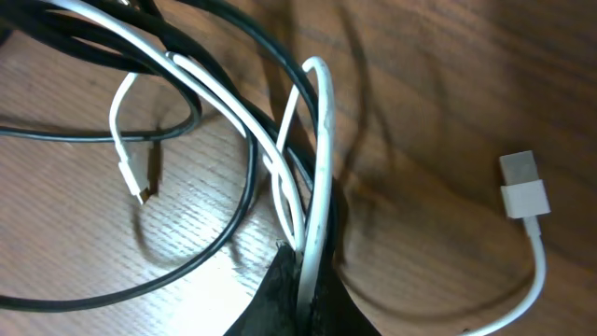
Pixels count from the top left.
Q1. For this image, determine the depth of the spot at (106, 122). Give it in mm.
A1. 155 mm

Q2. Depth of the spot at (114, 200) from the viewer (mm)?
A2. 157 mm

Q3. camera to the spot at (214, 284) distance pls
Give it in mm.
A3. 150 mm

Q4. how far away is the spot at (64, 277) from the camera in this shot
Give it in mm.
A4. 164 mm

